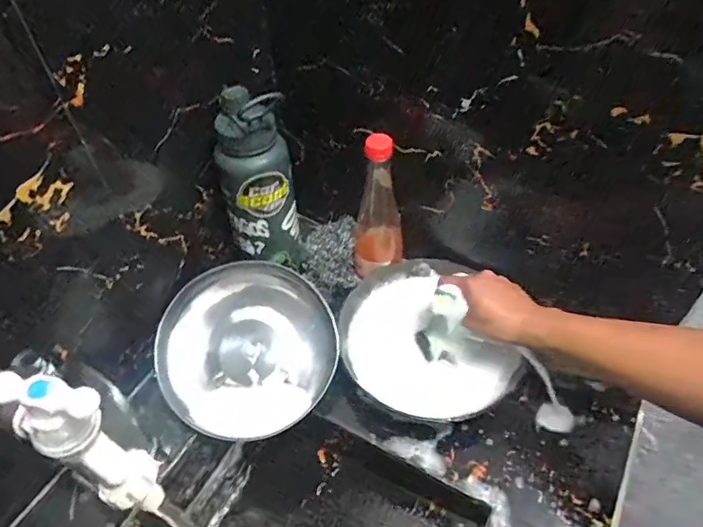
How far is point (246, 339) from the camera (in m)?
0.645
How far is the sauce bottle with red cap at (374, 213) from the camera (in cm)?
70.2
